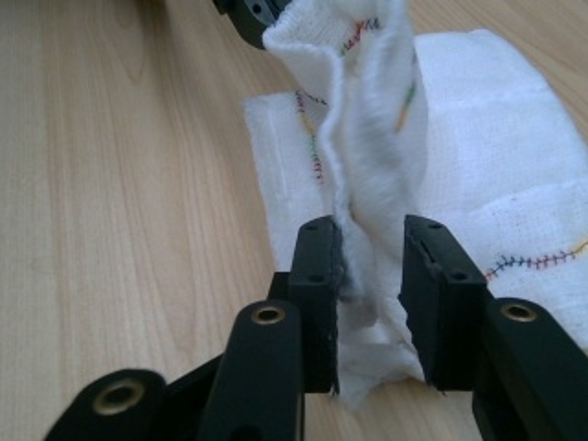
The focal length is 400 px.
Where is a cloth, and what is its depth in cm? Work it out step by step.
Pixel: (445, 125)
Edges: (275, 264), (568, 118)
Size in pixels = sqrt((568 - 275)^2 + (264 - 118)^2) = 327 px
Real size: about 12.0 cm
Depth = focal length * real size / size in pixels = 400 * 12.0 / 327 = 14.7 cm
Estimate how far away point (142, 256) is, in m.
0.149
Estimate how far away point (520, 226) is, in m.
0.135
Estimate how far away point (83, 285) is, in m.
0.141
